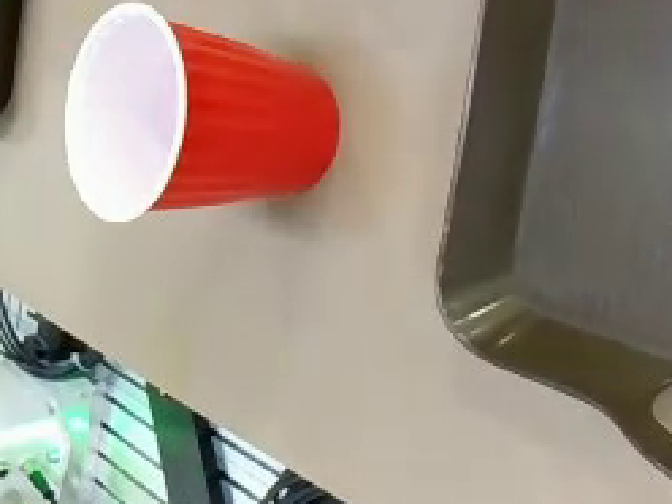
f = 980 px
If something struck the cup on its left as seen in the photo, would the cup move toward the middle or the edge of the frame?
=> the middle
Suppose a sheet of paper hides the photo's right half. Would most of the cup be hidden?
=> no
